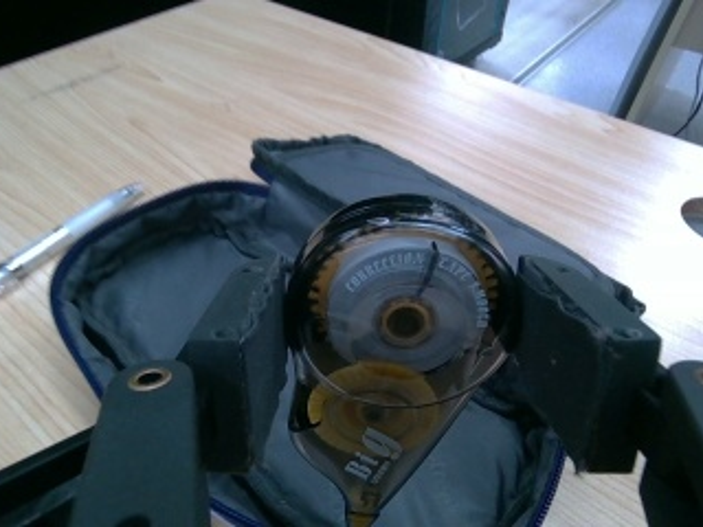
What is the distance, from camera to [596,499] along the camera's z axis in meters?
0.184

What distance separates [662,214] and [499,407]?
19.4cm

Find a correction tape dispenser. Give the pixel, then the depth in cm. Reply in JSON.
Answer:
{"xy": [396, 339], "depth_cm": 8.8}

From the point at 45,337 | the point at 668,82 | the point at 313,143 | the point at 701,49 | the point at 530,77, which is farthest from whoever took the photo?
the point at 530,77

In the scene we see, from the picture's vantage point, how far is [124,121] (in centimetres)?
36.9

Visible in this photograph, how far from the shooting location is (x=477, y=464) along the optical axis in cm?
18.4

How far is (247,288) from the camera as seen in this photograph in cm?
8.3

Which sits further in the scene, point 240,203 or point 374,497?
point 240,203

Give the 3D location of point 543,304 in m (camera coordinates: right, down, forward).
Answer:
(0.033, 0.007, 0.082)

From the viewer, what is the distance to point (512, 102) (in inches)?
15.59

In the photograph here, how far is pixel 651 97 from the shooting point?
137.3cm

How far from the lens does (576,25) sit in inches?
82.02

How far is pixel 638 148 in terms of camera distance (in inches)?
13.84

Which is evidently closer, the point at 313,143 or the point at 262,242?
the point at 262,242

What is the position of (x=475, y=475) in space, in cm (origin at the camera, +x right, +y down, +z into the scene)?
(4.8, 8.1, 18.1)

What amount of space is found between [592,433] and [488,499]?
0.124m

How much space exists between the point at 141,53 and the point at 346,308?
463 millimetres

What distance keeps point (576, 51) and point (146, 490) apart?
2253 millimetres
